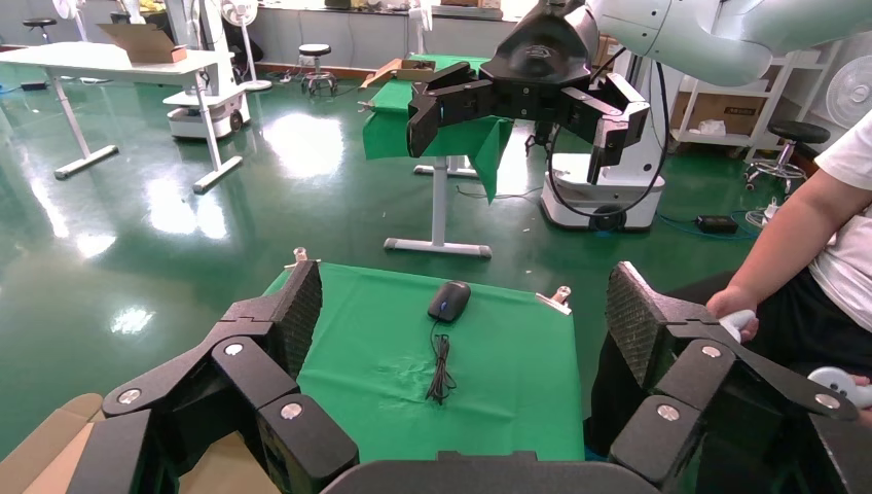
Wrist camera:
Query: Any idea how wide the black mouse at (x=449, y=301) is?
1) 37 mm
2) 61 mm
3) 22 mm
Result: 2)
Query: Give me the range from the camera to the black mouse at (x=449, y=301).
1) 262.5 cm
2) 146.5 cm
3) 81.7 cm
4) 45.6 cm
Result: 3)
